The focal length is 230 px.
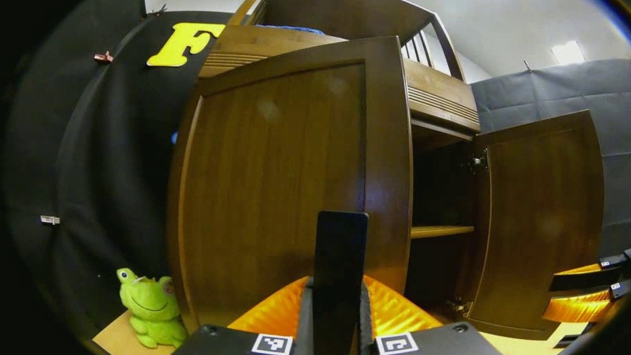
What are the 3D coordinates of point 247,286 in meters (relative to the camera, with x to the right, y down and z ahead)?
(-0.068, 0.120, 0.186)

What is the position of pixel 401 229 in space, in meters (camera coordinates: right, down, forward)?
(0.060, 0.042, 0.143)

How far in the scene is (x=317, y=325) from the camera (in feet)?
0.364

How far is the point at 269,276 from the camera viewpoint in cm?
17.7

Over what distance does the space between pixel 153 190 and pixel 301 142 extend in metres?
0.668

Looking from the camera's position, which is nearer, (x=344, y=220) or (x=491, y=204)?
(x=344, y=220)

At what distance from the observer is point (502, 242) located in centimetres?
30.1

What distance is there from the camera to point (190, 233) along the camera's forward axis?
0.744 ft

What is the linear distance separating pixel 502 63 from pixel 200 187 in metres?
3.169

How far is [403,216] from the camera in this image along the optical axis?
0.144 m

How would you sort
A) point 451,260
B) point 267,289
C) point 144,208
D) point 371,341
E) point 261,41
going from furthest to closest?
point 144,208, point 451,260, point 261,41, point 267,289, point 371,341

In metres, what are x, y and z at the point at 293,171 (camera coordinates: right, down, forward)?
(-0.018, -0.005, 0.182)

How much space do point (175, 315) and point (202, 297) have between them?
206 millimetres

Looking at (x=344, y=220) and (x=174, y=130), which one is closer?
(x=344, y=220)

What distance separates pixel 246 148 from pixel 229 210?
0.233 ft

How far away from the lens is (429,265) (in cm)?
49.6

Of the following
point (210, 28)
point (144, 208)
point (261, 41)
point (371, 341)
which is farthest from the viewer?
point (210, 28)

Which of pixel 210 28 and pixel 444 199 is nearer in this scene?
pixel 444 199

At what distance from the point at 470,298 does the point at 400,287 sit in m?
0.412

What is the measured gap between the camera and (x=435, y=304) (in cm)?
43.7

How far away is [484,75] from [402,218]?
9.821 ft

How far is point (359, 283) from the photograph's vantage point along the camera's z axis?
0.364 feet

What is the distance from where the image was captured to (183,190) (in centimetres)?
23.9
